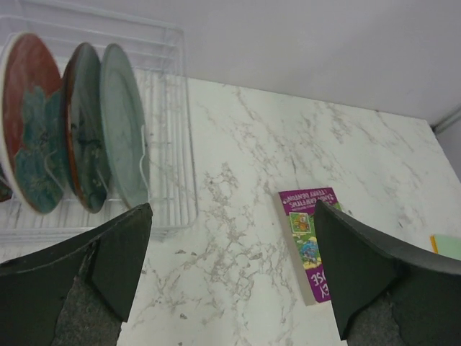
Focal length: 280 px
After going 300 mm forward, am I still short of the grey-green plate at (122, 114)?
no
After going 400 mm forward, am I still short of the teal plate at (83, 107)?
no
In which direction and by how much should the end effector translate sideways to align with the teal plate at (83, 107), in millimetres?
left 172 mm
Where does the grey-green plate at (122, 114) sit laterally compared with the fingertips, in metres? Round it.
left 0.14 m
